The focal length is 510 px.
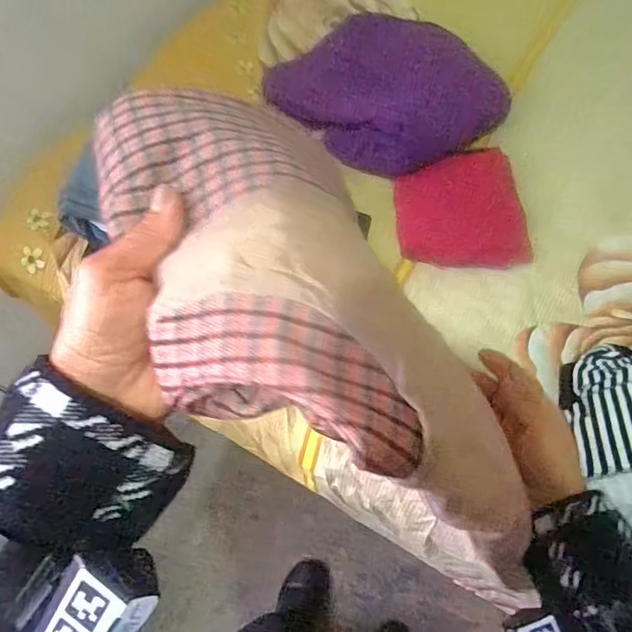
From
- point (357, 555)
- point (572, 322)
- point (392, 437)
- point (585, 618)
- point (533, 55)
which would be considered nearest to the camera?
point (392, 437)

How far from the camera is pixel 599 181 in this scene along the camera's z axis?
2.646 ft

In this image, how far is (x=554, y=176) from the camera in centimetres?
82.8

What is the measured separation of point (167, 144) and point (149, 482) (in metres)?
0.157

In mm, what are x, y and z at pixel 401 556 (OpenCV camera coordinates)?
(192, 544, 1076)

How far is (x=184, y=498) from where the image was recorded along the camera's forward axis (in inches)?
45.44

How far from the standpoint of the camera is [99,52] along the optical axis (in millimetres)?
856

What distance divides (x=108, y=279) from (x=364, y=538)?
1.075 meters

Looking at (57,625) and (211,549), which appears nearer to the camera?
(57,625)

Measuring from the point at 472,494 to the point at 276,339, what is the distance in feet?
0.344

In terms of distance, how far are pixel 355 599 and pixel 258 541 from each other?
25.5 cm

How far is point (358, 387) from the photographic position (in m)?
0.175

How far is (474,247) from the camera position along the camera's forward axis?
721 millimetres

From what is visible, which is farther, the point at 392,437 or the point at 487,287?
the point at 487,287

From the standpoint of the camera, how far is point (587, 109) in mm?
880

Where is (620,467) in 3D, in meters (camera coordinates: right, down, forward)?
(0.328, 0.163, 0.512)

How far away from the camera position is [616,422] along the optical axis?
558mm

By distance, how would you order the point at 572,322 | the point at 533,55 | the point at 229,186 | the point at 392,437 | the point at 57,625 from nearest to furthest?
1. the point at 392,437
2. the point at 57,625
3. the point at 229,186
4. the point at 572,322
5. the point at 533,55

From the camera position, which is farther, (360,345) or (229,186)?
(229,186)

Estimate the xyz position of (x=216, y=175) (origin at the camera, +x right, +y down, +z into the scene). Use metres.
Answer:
(-0.045, -0.063, 0.247)

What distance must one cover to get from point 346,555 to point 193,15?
3.659 ft

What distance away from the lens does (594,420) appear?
571mm

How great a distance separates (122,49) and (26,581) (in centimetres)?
88.3
